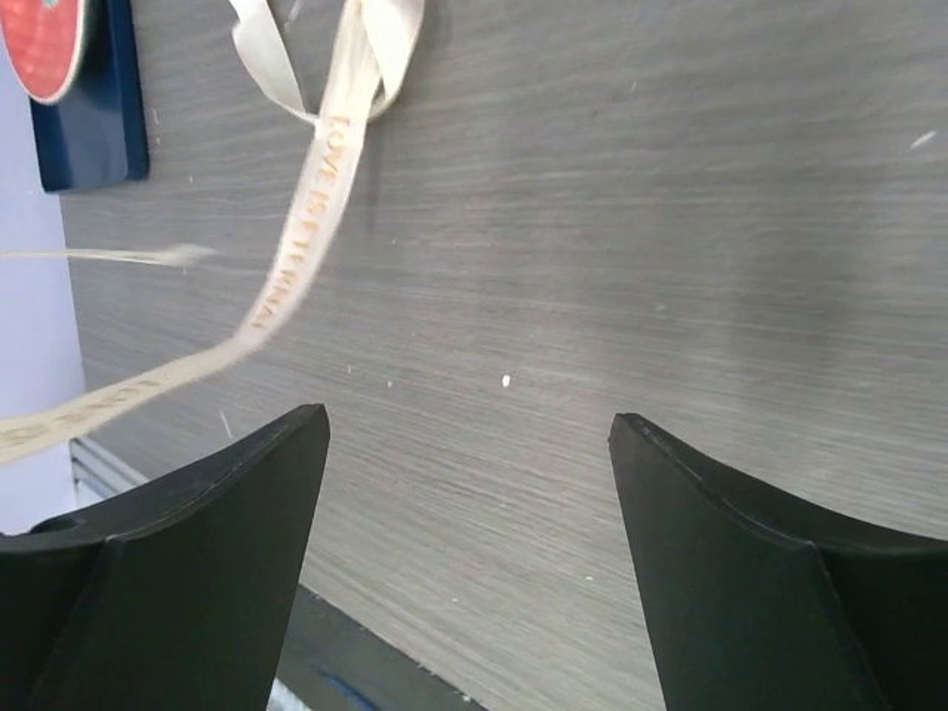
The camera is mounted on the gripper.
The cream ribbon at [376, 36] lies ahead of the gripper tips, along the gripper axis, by 21.6 cm.
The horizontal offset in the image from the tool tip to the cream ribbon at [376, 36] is 4.7 cm to the left.
